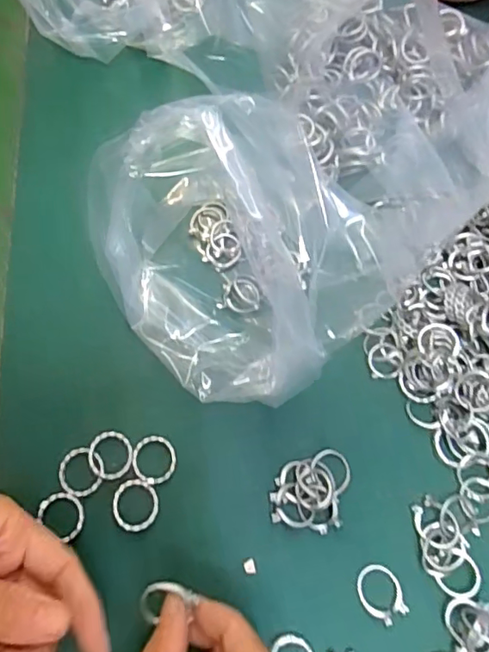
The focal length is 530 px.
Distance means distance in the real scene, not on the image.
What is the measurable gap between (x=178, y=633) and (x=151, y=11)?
0.362m

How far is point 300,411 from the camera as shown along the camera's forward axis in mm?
318

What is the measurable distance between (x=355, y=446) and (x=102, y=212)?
0.626 ft

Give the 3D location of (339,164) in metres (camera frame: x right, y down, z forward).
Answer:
(0.063, -0.110, 0.346)

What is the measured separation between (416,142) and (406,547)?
0.241 metres

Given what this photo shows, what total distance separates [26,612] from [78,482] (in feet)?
0.239

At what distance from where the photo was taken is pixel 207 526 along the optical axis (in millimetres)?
303

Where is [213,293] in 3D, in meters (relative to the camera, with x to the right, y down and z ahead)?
(-0.020, -0.023, 0.332)

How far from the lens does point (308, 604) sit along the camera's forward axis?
0.963 ft

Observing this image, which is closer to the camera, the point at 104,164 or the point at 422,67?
the point at 104,164

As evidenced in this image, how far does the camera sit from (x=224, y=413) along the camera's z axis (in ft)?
1.036

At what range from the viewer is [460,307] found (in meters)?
0.324

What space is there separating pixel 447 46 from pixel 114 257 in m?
0.263

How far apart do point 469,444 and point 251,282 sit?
0.489 feet

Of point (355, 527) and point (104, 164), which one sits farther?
point (355, 527)

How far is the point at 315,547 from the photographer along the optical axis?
11.85 inches

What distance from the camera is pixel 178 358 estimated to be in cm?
30.8

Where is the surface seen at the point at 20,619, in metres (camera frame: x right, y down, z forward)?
(-0.091, 0.114, 0.228)

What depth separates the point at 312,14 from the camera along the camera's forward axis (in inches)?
13.74

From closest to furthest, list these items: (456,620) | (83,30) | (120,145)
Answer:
(120,145) < (456,620) < (83,30)

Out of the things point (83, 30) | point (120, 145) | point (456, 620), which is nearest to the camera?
point (120, 145)

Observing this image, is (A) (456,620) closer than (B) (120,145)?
No

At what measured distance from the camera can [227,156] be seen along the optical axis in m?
0.219
